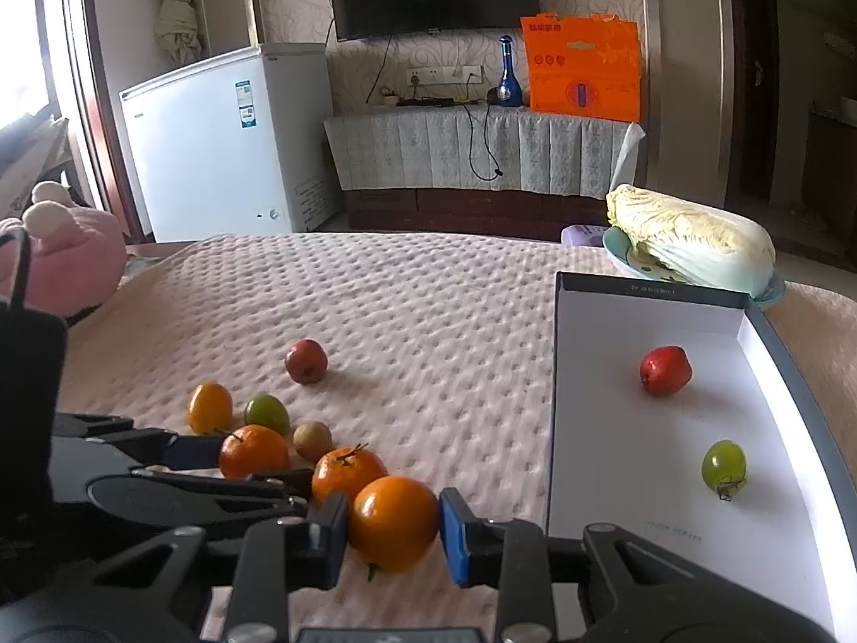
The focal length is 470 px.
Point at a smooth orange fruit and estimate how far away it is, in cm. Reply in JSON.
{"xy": [395, 515], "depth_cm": 13.1}
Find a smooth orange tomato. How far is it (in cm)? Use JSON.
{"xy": [350, 469], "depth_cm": 22.9}
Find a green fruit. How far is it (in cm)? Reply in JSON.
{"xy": [725, 466], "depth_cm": 20.1}
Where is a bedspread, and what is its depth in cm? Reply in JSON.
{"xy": [434, 329], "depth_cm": 38.5}
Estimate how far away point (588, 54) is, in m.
1.201
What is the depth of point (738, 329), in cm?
32.0
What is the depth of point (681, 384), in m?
0.265
